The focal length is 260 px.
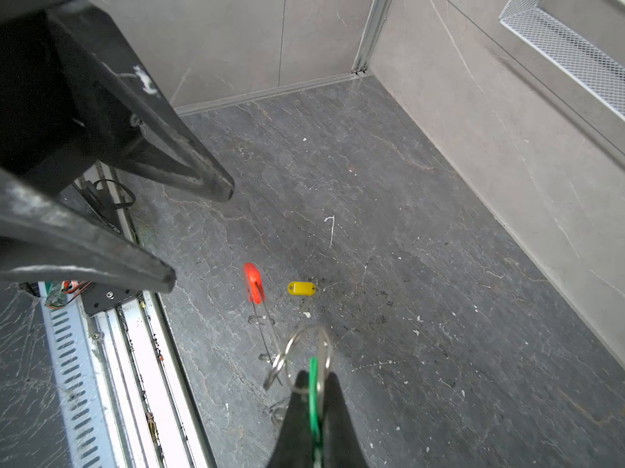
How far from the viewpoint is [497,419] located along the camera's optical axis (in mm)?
423

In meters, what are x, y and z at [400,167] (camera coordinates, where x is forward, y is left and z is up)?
(0.642, -0.218, 0.155)

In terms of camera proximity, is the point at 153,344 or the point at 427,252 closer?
the point at 153,344

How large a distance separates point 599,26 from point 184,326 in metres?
0.786

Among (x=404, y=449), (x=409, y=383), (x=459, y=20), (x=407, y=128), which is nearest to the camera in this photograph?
(x=404, y=449)

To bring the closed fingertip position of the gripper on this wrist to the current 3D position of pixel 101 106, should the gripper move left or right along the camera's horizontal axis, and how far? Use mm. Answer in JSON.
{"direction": "left", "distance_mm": 93}

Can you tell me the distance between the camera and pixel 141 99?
107 millimetres

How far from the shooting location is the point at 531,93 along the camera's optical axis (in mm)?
511

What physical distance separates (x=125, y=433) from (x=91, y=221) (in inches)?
15.20

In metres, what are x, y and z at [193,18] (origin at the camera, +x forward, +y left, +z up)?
(0.536, 0.238, 0.408)

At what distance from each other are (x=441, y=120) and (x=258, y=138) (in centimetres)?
47.9

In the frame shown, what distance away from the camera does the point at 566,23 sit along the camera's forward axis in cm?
43.8

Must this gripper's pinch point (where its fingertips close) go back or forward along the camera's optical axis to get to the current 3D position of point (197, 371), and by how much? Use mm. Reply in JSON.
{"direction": "forward", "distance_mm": 288}

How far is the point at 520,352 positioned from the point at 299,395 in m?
0.588

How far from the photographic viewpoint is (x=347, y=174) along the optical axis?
0.598 meters

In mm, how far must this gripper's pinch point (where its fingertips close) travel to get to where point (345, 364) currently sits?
360

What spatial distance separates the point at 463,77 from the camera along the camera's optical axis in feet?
1.989

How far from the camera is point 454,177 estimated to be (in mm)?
660

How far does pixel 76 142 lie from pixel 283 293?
1.167 ft

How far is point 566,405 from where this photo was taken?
0.454 m

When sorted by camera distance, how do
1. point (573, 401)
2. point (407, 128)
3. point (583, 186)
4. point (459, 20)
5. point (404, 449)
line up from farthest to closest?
1. point (407, 128)
2. point (459, 20)
3. point (583, 186)
4. point (573, 401)
5. point (404, 449)

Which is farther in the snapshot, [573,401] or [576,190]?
[576,190]

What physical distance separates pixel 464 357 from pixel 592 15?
1.854ft

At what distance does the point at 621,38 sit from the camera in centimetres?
39.4

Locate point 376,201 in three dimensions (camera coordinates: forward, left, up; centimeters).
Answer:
(57.8, -14.2, 6.7)

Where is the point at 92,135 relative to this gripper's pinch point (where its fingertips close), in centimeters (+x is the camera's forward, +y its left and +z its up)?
(3.6, 10.8, 9.6)
